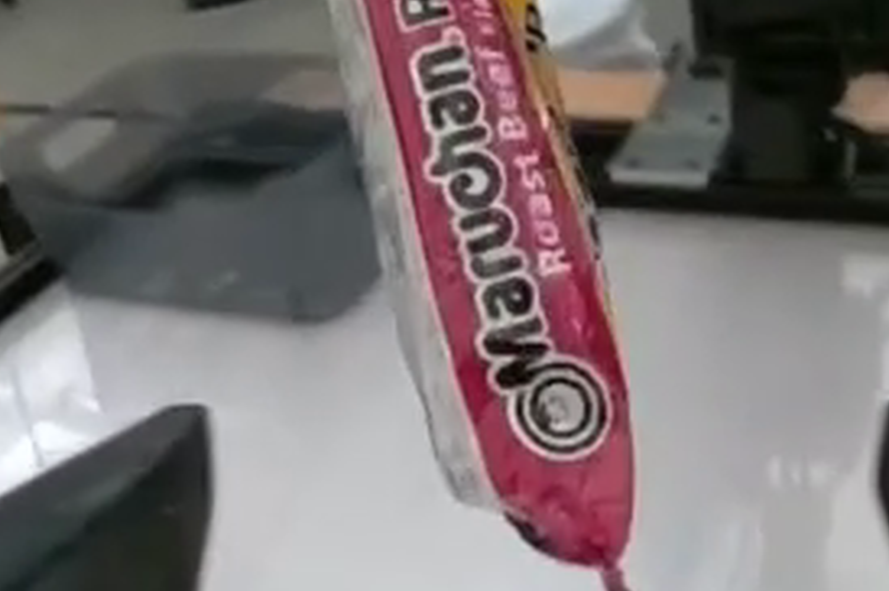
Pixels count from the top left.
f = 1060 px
1. If the photo were a map with north at the top, would the round logo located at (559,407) be north of the packet located at (481,206)? Return JSON.
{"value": "no"}
2. With scissors working down from the picture's top, which of the packet located at (481,206) or the round logo do they reach first? Return JSON.
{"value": "the packet"}
